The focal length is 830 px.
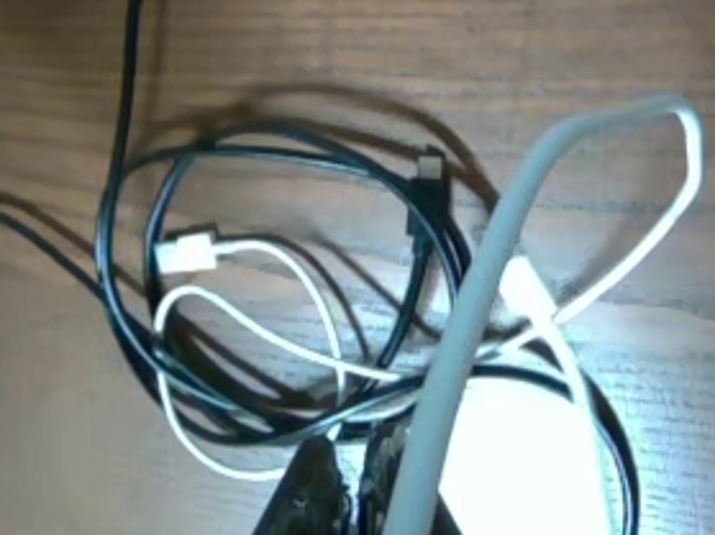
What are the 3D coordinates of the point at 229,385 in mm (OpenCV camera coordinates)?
(-52, 47, 338)

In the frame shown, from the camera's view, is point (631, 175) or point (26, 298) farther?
point (26, 298)

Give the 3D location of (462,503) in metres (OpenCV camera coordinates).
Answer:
(0.038, 0.086, 0.313)

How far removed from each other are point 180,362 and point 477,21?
0.583 ft

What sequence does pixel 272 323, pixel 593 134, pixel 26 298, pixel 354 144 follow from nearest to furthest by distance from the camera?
pixel 593 134 → pixel 354 144 → pixel 272 323 → pixel 26 298

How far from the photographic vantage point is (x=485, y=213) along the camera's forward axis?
0.28 meters

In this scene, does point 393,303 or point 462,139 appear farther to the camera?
point 393,303

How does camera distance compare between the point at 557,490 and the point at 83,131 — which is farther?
the point at 83,131

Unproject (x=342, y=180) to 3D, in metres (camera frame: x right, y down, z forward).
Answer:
(-0.006, -0.031, 0.294)

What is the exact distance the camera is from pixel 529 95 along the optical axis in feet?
0.86

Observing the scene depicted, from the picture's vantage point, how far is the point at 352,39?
0.28 meters

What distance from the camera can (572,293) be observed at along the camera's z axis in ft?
0.90

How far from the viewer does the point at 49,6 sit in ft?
1.04

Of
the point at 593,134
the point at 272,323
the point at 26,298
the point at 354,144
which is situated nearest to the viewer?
the point at 593,134

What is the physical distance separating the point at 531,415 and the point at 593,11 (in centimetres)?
13.7

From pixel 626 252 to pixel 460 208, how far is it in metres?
0.06

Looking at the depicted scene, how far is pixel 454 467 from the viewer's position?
31.1 cm

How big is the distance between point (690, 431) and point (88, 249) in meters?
0.24

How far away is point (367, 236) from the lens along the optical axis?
29.7 centimetres

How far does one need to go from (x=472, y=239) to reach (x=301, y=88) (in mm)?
80

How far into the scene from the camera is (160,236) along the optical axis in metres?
0.33

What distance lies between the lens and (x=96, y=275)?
1.142 feet

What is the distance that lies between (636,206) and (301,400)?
0.15 meters
